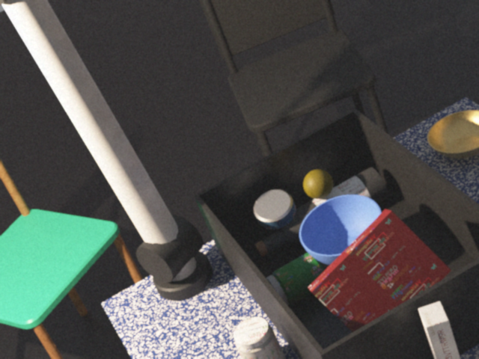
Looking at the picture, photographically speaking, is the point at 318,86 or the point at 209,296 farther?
the point at 318,86

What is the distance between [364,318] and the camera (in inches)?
73.84

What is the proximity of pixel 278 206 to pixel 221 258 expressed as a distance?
19.6cm

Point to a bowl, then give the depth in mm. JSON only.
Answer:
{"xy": [336, 225], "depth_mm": 2133}

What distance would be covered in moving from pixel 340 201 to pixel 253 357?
0.388 m

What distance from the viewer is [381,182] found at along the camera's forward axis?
2213 mm

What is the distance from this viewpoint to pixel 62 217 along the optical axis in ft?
10.817

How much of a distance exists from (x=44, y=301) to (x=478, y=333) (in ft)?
4.904

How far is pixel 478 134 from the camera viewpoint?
2.330 meters

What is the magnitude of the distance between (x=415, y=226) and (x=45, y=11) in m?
0.857

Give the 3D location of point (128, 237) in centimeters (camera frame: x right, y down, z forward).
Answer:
(-41.5, 21.7, 391.6)

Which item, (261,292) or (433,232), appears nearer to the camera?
(261,292)

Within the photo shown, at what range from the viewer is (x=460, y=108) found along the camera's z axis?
244.1cm

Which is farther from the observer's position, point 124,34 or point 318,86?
point 124,34

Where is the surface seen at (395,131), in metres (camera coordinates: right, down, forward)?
(0.579, -0.179, 3.889)

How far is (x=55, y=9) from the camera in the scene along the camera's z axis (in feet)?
19.527

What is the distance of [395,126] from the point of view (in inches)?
154.00

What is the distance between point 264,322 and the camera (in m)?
1.938
